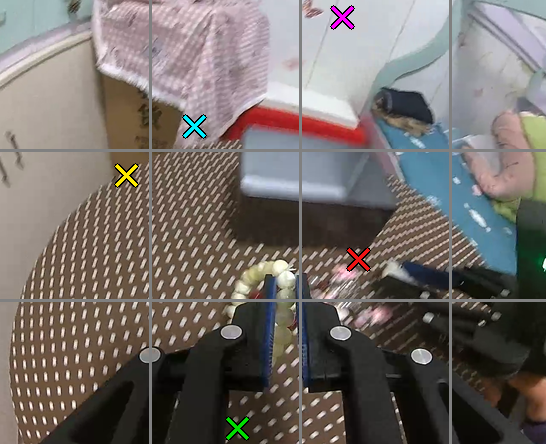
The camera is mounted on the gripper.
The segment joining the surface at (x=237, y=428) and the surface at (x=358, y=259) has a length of 19.7 cm.
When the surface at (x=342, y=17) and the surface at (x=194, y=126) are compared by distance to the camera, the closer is the surface at (x=194, y=126).
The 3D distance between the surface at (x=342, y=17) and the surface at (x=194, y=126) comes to 107.7 cm.
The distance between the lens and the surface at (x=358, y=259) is 26.1 cm.
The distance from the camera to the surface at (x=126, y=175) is 27.0 cm.
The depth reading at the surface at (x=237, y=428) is 13.9 cm.
